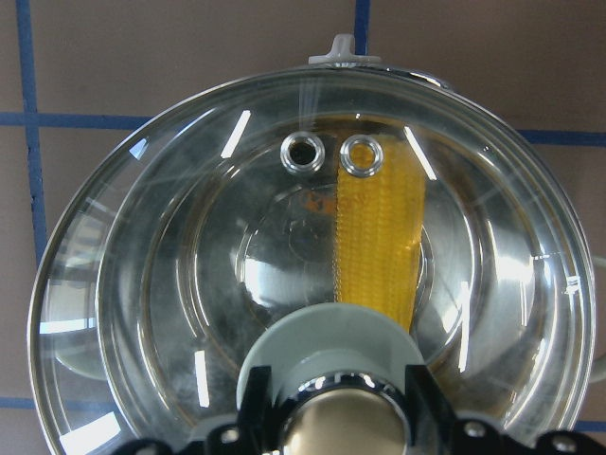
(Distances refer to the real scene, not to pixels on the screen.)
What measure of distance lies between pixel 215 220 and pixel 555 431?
202 millimetres

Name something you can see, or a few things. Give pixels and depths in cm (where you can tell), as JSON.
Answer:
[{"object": "lid", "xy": [170, 283]}, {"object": "corn", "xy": [375, 237], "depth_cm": 24.0}]

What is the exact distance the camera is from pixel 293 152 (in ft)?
0.76

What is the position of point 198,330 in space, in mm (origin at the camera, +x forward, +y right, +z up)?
(272, -69, -66)

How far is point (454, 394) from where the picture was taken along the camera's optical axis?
258 millimetres

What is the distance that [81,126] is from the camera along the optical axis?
323 mm

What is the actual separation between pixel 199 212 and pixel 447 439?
0.18m

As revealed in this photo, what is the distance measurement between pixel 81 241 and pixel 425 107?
0.536 ft

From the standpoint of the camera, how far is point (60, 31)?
30.9 centimetres

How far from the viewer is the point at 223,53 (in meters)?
0.31

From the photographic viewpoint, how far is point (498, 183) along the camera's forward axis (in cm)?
21.5

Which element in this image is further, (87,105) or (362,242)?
(87,105)

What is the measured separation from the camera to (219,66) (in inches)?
12.32

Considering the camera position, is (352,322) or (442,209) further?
(442,209)

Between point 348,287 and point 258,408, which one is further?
point 348,287

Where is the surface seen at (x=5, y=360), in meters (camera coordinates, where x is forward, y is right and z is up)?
(0.365, -0.255, -0.114)

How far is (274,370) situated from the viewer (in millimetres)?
156

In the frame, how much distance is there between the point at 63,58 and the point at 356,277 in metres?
0.26
